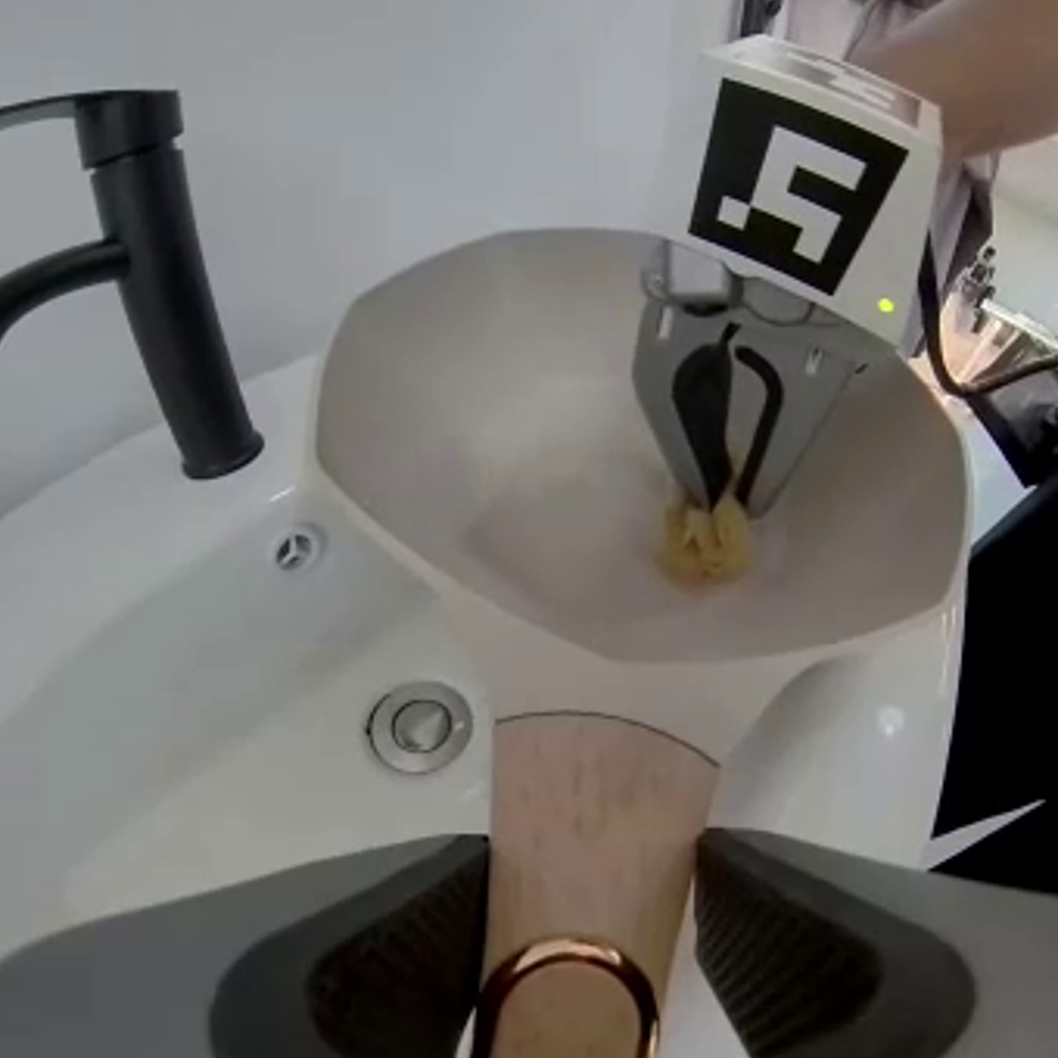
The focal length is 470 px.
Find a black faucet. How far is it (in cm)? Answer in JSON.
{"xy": [191, 371], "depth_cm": 16.6}
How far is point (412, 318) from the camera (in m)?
0.232
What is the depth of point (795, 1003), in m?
0.055
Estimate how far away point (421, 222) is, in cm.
28.8
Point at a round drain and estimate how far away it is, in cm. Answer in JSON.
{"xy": [418, 729], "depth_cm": 25.7}
